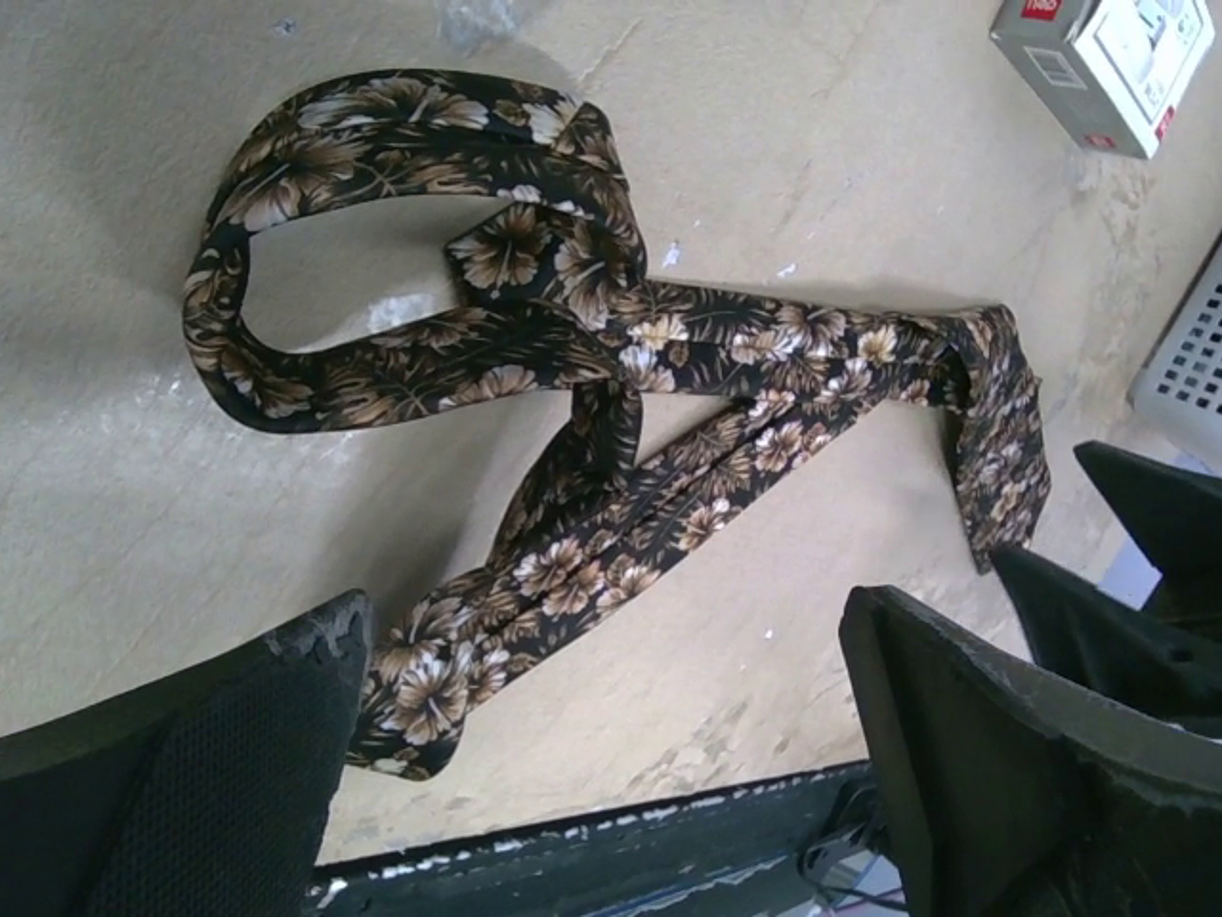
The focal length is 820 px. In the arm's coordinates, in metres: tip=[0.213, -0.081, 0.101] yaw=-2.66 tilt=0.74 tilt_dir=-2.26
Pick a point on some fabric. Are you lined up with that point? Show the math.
Fabric: at (568, 323)
Going straight down, the gripper lands at: (398, 410)
Error right in the image ≈ 0.033 m
Error up in the image ≈ 0.026 m
Image right, in the arm's axes = (cos(yaw), sin(yaw)) = (cos(-2.66), sin(-2.66)) = (-0.886, -0.463)
Image up, in the arm's axes = (-sin(yaw), cos(yaw)) = (0.463, -0.886)
Move = error right × image right + error up × image up = 0.033 × (-0.886, -0.463) + 0.026 × (0.463, -0.886) = (-0.017, -0.038) m
Goal = tip + move = (0.213, -0.081) + (-0.017, -0.038) = (0.196, -0.119) m
Length of the move = √((-0.017)² + (-0.038)²) = 0.042 m
Lined up (within 0.02 m)? 0.042 ≥ 0.02, so no
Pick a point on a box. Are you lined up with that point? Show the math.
Box: at (1108, 56)
Going straight down, the gripper lands at: (398, 410)
Error right in the image ≈ 0.259 m
Error up in the image ≈ 0.071 m
Image right, in the arm's axes = (cos(yaw), sin(yaw)) = (cos(-2.66), sin(-2.66)) = (-0.886, -0.463)
Image up, in the arm's axes = (-sin(yaw), cos(yaw)) = (0.463, -0.886)
Move = error right × image right + error up × image up = 0.259 × (-0.886, -0.463) + 0.071 × (0.463, -0.886) = (-0.197, -0.183) m
Goal = tip + move = (0.213, -0.081) + (-0.197, -0.183) = (0.016, -0.264) m
Length of the move = √((-0.197)² + (-0.183)²) = 0.269 m
Lined up (within 0.02 m)? 0.269 ≥ 0.02, so no
